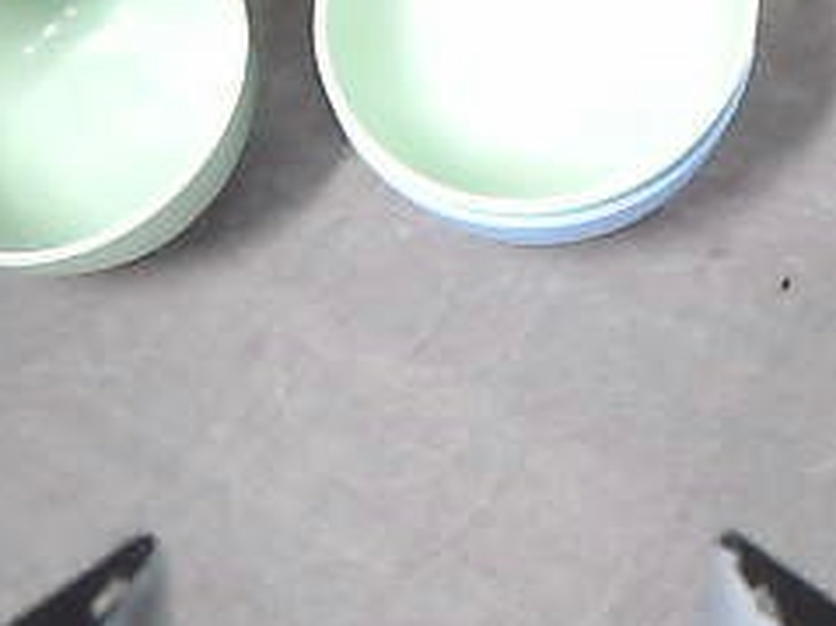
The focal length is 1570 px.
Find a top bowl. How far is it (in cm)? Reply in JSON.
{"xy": [533, 29], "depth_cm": 54.9}
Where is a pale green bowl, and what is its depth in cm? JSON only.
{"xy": [50, 127], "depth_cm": 55.8}
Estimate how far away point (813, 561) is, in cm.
46.7
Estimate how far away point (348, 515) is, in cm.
49.5
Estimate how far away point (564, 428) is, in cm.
49.6
